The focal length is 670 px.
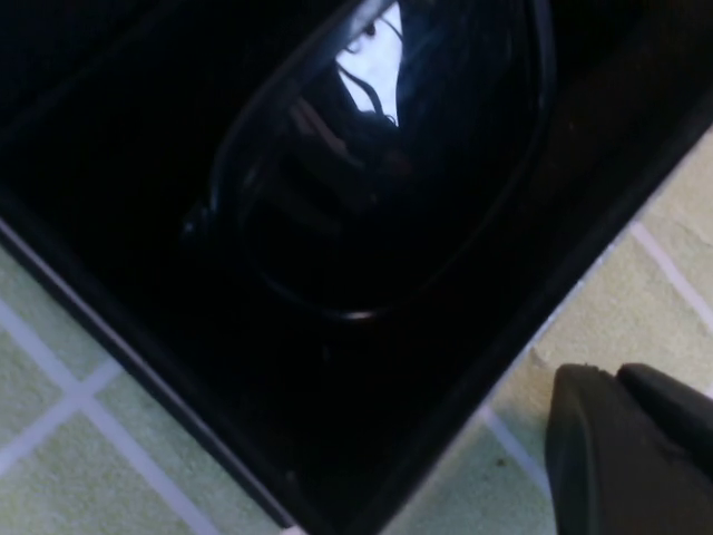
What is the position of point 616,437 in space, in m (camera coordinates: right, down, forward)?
(0.033, 0.020, 0.085)

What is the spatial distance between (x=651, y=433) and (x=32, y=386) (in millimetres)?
90

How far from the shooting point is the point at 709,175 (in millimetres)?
133

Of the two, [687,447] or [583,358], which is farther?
[583,358]

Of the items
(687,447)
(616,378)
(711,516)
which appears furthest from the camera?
(616,378)

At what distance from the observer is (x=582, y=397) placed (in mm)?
101

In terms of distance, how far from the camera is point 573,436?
0.342ft

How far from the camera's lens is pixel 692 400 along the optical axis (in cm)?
9.6

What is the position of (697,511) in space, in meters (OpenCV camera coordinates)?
(0.034, 0.023, 0.066)

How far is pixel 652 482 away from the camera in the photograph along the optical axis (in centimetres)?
7.3

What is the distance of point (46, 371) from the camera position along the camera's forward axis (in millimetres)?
107

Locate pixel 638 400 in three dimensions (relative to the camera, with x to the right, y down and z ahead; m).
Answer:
(0.041, 0.018, 0.097)

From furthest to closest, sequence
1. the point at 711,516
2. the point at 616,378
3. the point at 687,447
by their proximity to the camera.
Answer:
the point at 616,378
the point at 687,447
the point at 711,516

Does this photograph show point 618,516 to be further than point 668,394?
No

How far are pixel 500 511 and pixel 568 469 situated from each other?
0.055 ft

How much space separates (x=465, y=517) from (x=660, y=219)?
6.7 cm

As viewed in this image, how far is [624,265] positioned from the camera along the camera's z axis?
0.420ft

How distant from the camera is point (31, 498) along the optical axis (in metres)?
0.104

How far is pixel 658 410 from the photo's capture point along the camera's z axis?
0.308 feet

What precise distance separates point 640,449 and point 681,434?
1.1cm

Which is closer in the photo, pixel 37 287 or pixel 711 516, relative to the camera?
pixel 711 516

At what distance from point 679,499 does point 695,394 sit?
3.6 cm
